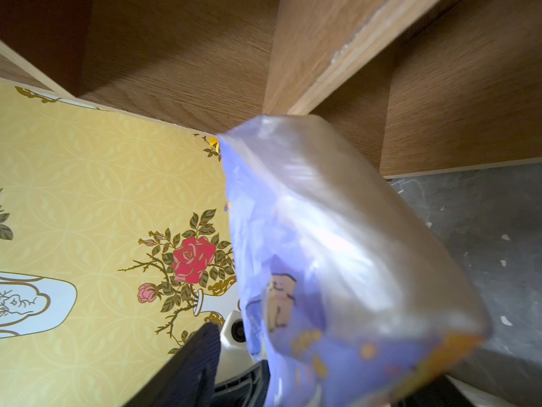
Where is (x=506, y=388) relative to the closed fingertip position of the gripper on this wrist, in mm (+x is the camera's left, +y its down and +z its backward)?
(-151, 68, -45)

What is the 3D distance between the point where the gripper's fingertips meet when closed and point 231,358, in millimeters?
168

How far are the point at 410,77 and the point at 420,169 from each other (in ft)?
0.35

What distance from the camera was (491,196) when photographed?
16.5 cm

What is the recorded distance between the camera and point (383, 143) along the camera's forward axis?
0.27 metres

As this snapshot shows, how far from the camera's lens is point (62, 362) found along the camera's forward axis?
569 mm

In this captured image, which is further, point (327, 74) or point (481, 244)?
point (481, 244)

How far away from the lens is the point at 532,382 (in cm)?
12.8

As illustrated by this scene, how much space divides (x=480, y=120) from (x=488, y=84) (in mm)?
27

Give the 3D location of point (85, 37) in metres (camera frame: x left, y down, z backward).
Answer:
(0.139, -0.117, -0.190)

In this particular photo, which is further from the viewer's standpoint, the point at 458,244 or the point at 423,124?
the point at 423,124

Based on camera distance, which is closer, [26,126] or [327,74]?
[327,74]

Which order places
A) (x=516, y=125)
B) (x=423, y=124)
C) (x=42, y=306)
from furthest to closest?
(x=42, y=306) > (x=423, y=124) > (x=516, y=125)

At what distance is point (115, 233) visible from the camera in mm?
667

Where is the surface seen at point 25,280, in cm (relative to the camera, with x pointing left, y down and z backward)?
(55.6, 16.4, -59.0)

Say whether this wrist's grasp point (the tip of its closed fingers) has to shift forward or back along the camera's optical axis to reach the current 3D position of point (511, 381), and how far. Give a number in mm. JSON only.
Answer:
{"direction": "forward", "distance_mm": 43}

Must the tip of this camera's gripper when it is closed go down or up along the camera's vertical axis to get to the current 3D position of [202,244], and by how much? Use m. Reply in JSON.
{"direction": "down", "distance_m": 0.064}

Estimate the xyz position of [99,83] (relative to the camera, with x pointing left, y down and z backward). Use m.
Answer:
(0.131, -0.087, -0.194)

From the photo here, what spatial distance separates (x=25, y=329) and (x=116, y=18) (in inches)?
26.78

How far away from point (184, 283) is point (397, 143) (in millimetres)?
640

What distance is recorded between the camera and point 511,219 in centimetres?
15.1

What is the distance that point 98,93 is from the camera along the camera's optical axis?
19.3 centimetres

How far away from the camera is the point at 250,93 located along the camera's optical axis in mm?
228

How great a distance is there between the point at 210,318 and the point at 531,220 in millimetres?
703

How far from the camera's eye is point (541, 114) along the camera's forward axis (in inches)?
5.09

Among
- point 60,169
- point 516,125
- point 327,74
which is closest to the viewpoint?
point 327,74

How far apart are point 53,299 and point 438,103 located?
2.711 feet
